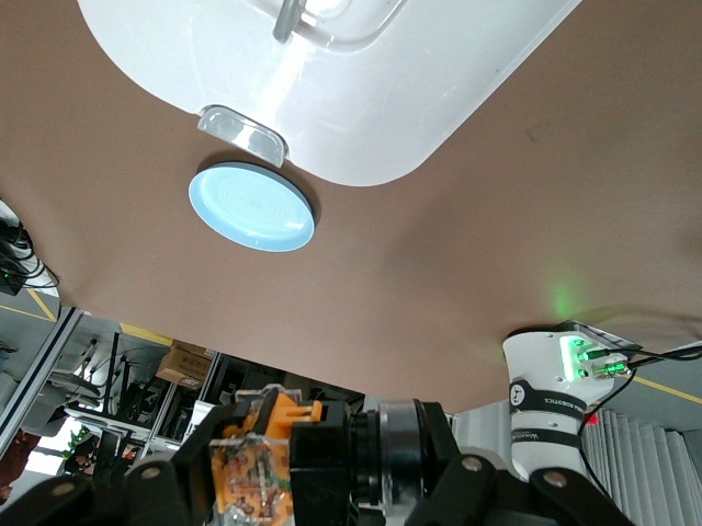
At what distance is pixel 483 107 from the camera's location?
429mm

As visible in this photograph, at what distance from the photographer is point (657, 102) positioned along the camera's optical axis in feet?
1.277

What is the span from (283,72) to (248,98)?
3.4 centimetres

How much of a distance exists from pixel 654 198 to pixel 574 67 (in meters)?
0.208

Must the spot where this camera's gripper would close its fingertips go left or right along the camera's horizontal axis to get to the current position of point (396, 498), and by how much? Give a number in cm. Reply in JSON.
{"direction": "right", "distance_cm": 2.4}

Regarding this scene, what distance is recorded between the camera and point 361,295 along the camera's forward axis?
81.2 centimetres

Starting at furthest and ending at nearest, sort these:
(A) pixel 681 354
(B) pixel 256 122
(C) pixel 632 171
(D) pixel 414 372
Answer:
(D) pixel 414 372 > (A) pixel 681 354 > (C) pixel 632 171 > (B) pixel 256 122

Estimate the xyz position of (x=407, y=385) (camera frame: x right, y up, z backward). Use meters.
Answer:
(0.155, -0.346, -1.216)

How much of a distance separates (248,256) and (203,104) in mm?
498

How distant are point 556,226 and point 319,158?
0.376 m

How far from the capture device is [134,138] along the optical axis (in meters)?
0.565

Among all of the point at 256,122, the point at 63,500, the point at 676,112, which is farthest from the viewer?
the point at 676,112

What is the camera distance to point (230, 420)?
143mm

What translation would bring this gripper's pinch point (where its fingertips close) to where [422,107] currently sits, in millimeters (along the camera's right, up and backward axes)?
(54, 157, -98)

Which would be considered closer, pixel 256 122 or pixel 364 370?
pixel 256 122

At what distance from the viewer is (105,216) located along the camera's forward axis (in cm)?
74.7

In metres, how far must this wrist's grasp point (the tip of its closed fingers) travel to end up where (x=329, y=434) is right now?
0.037

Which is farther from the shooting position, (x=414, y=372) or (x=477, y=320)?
(x=414, y=372)

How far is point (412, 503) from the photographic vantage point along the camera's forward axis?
0.411 ft

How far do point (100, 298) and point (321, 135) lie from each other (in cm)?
104.3

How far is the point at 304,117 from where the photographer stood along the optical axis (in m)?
0.285

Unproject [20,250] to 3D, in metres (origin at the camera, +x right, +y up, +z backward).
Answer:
(-0.715, 0.031, -0.903)

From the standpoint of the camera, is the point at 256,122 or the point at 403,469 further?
the point at 256,122

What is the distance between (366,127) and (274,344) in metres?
0.934

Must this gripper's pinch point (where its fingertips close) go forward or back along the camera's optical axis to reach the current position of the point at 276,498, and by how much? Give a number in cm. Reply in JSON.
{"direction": "back", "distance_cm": 3.6}

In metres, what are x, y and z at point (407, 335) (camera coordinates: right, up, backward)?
(0.118, -0.156, -0.930)

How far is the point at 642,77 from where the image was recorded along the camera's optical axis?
0.373 meters
